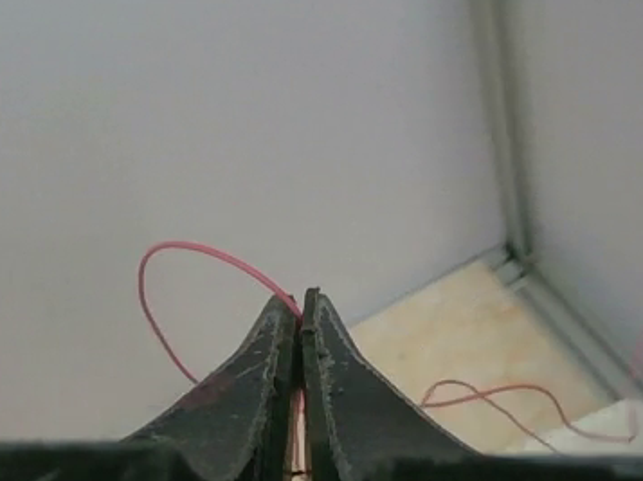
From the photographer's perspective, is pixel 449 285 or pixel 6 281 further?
pixel 449 285

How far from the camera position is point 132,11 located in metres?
0.545

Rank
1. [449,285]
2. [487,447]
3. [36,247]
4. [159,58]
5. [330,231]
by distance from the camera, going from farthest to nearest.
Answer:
[449,285] > [330,231] > [487,447] > [36,247] > [159,58]

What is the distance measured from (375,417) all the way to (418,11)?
1.986 ft

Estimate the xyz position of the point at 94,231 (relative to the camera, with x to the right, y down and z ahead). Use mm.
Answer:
(-212, -9, 658)

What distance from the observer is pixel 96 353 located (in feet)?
2.459

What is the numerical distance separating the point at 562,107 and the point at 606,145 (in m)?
0.060

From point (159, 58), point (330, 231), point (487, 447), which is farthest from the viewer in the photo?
point (330, 231)

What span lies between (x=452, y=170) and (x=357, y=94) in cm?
16.5

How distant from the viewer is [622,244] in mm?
666

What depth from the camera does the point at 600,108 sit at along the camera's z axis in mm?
595

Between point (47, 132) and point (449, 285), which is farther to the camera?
point (449, 285)

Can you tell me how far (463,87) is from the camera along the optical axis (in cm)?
71.0

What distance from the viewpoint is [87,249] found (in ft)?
2.189

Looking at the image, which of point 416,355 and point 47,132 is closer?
point 47,132

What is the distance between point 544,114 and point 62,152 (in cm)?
45.5

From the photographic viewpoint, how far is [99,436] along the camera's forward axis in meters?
0.829

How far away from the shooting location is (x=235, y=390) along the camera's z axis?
0.093 m

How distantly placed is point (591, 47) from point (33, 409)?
66.1cm

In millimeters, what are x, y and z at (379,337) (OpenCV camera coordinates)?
(67, 113, 834)

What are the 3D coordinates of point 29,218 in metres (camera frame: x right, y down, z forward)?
(-0.260, -0.019, 0.625)

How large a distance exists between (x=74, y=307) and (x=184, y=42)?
11.59 inches

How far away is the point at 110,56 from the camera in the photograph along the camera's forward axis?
0.561 m
